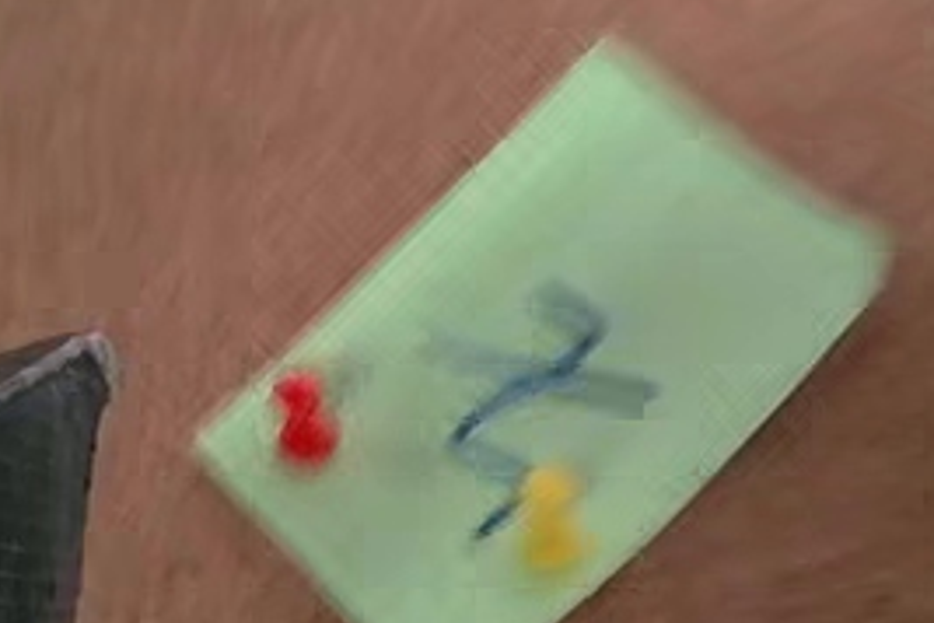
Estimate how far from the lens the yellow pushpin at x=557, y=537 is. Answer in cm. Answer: About 16.1 cm.
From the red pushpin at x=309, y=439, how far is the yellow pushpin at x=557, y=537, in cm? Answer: About 3.3 cm.
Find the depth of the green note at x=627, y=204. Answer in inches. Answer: About 7.2 in.
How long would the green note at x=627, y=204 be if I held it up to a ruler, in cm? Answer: About 8.0 cm.
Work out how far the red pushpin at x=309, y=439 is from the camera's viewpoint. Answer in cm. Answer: About 17.2 cm.
